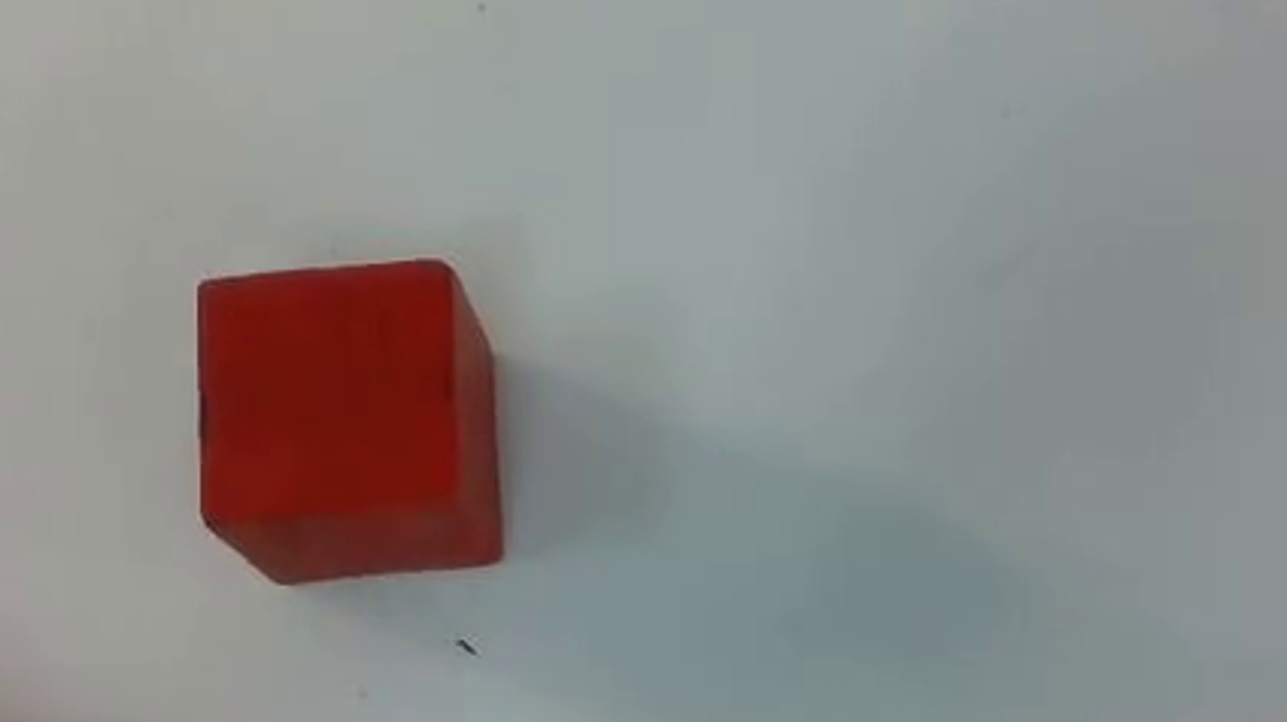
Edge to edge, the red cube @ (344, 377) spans 5.8 cm.
